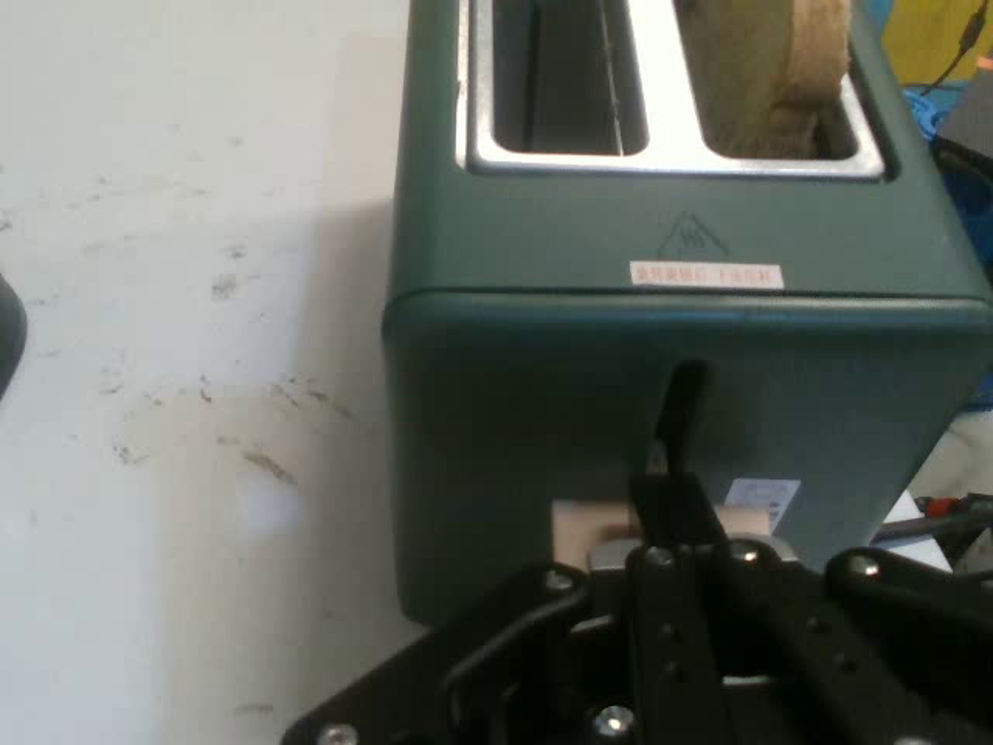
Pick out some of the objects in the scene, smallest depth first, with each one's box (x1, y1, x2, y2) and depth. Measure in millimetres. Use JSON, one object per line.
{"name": "green toaster", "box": [382, 0, 993, 622], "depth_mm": 183}
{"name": "bread slice", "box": [676, 0, 850, 158], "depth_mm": 231}

